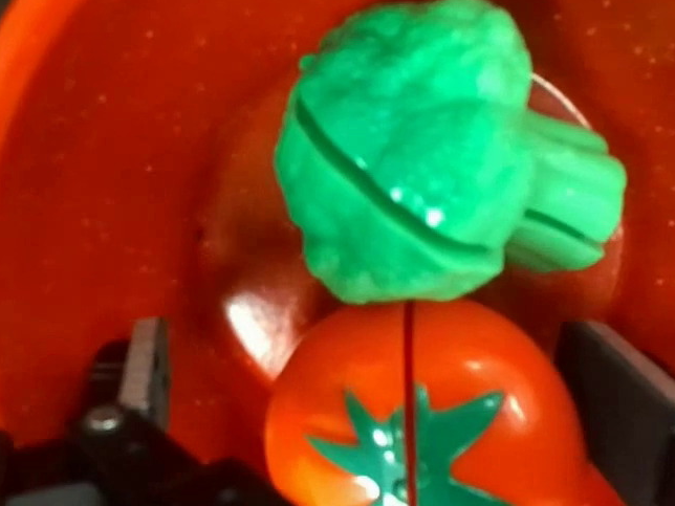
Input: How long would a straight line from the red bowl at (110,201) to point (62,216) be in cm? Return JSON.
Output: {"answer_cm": 1.2}
